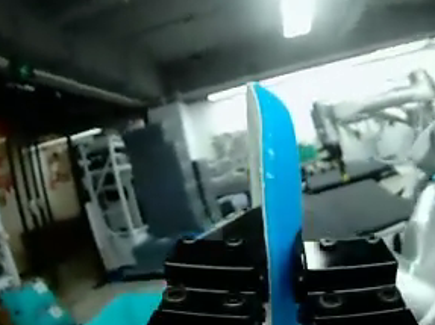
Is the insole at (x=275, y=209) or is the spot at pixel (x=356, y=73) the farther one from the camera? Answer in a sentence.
Looking at the insole at (x=275, y=209) and the spot at pixel (x=356, y=73), the one further back is the spot at pixel (x=356, y=73).
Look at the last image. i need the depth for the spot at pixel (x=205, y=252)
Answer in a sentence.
The estimated depth of the spot at pixel (x=205, y=252) from the camera is 0.09 m.
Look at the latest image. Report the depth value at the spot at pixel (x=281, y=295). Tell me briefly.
The spot at pixel (x=281, y=295) sits 0.10 m from the camera.
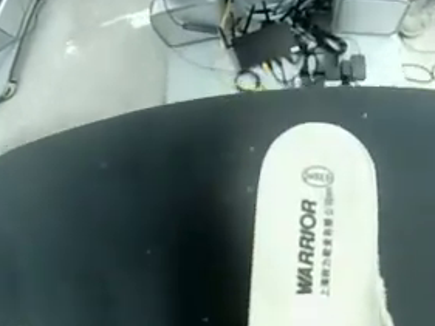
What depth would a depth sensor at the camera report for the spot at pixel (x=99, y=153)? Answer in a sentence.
The distance from the camera to the spot at pixel (x=99, y=153) is 0.39 m.
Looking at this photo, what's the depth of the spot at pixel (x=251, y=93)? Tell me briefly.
The depth of the spot at pixel (x=251, y=93) is 0.36 m.
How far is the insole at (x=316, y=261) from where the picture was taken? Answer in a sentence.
The range from the camera to the insole at (x=316, y=261) is 0.16 m.
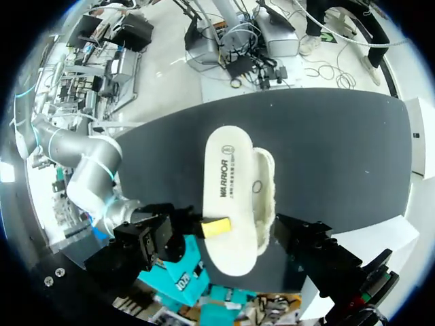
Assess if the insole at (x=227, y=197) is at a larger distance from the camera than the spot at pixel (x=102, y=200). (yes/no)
no
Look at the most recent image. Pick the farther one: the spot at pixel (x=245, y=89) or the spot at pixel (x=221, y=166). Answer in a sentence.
Of the spot at pixel (x=245, y=89) and the spot at pixel (x=221, y=166), the one with the larger depth is the spot at pixel (x=245, y=89).
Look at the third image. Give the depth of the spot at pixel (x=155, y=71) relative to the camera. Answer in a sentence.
Relative to the camera, the spot at pixel (x=155, y=71) sits at a depth of 1.25 m.
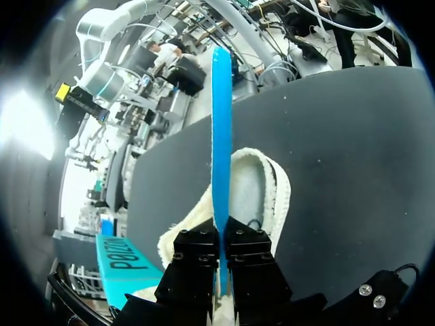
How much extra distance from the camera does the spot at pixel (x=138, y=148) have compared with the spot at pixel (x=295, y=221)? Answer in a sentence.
Behind the spot at pixel (x=295, y=221), at a greater camera distance, sits the spot at pixel (x=138, y=148), by 1.06 m.
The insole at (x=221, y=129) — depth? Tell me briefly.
The insole at (x=221, y=129) is at a depth of 0.08 m.
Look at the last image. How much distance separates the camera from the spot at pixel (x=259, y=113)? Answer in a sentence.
The range from the camera to the spot at pixel (x=259, y=113) is 0.21 m.
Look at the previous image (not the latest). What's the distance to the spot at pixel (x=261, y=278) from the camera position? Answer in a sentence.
The distance between the lens and the spot at pixel (x=261, y=278) is 0.38 m.
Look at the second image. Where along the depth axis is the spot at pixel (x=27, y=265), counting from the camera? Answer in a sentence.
From the lens, the spot at pixel (x=27, y=265) is about 0.40 m away.
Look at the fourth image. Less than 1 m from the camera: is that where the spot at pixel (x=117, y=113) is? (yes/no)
no
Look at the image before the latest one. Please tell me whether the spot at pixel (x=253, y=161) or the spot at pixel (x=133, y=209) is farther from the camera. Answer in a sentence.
Of the spot at pixel (x=253, y=161) and the spot at pixel (x=133, y=209), the more distant from the viewpoint is the spot at pixel (x=133, y=209).
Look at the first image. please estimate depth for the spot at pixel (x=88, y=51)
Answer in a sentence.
The camera's distance to the spot at pixel (x=88, y=51) comes out to 3.73 m.
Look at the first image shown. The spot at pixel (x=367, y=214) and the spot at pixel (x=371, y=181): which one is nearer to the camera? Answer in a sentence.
Between the spot at pixel (x=371, y=181) and the spot at pixel (x=367, y=214), the nearer to the camera turns out to be the spot at pixel (x=367, y=214).
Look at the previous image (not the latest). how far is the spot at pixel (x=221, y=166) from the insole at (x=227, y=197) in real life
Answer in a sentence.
The 3D distance between the insole at (x=227, y=197) and the spot at pixel (x=221, y=166) comes to 0.04 m.
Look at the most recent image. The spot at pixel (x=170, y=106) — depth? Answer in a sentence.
Measured from the camera, the spot at pixel (x=170, y=106) is 1.76 m away.
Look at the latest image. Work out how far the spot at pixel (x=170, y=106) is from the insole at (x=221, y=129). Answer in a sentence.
distance from the spot at pixel (x=170, y=106) to the insole at (x=221, y=129) is roughly 1.99 m
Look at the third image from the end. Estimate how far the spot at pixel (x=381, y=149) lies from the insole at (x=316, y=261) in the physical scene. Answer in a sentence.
The distance of the insole at (x=316, y=261) from the spot at pixel (x=381, y=149) is about 0.20 m.
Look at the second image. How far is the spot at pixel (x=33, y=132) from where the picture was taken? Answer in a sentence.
The spot at pixel (x=33, y=132) is at a depth of 1.38 m.
